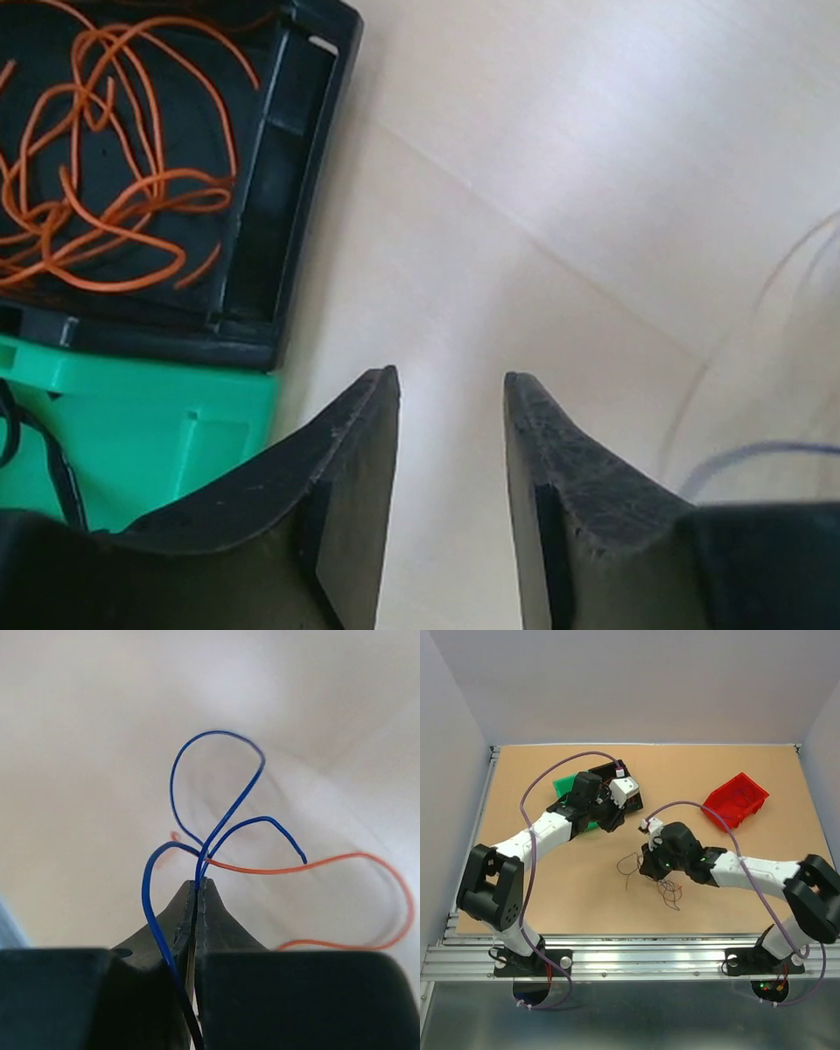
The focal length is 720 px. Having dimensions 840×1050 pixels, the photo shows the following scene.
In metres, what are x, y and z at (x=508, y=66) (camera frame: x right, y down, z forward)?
(0.032, -0.089, 0.253)

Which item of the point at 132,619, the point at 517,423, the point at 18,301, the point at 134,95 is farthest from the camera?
the point at 134,95

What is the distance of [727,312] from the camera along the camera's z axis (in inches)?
9.55

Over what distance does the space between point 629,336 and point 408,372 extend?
0.260 feet

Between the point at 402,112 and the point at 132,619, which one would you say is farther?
the point at 402,112

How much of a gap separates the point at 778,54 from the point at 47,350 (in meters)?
0.249

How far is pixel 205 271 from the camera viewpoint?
257 mm

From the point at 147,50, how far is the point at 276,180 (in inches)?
3.46

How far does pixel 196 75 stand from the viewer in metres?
0.263

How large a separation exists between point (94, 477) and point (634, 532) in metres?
0.244

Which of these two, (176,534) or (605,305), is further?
(605,305)

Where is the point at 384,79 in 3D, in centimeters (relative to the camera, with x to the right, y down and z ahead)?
(-1.3, -8.5, 25.9)

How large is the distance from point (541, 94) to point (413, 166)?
53mm

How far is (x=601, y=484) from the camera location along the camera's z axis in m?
0.084

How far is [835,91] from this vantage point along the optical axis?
0.238 m

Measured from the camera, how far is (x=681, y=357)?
24.5 cm

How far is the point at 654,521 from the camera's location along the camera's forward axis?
0.234ft

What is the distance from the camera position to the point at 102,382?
0.195m

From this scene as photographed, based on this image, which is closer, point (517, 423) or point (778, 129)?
point (517, 423)

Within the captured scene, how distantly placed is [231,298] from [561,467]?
15.2 cm

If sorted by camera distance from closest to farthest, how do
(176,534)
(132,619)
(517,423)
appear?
(132,619)
(176,534)
(517,423)

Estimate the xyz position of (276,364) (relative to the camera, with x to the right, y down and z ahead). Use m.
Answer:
(-0.045, 0.016, 0.231)

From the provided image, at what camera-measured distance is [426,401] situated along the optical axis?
10.08 inches
